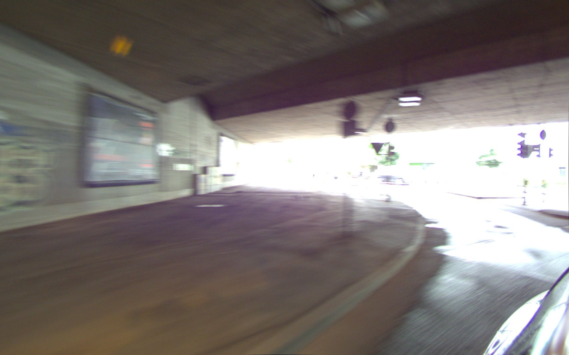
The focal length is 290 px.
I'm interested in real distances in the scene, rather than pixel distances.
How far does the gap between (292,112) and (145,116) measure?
7337mm

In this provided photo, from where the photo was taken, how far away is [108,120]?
9232 millimetres

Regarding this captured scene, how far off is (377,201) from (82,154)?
1179 cm

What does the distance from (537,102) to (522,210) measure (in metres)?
4.41

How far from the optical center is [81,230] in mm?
6452

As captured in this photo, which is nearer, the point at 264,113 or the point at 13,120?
the point at 13,120

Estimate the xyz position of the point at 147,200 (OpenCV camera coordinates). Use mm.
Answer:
(-5219, 1002, 11539)

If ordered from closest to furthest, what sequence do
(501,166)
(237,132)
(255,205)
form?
(255,205) < (237,132) < (501,166)

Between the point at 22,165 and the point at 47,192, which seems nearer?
the point at 22,165

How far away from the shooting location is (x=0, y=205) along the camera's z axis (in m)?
6.16

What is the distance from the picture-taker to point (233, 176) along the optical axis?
23.3 m

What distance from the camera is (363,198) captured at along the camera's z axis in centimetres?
1476

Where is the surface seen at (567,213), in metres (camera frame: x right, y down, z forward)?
(10.07, 1.34, 10.32)

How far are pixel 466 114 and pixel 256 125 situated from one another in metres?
12.0

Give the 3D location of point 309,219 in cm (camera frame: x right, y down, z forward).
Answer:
(80, 122, 824)

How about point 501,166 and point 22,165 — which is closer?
point 22,165

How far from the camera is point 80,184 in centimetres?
825

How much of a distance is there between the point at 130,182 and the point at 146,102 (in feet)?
10.4

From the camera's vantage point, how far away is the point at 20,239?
5554mm

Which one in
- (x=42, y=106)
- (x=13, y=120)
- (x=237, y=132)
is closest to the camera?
(x=13, y=120)

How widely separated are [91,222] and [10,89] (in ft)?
10.8

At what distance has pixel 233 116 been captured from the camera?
17030 millimetres

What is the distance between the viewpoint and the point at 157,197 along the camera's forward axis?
12.2m
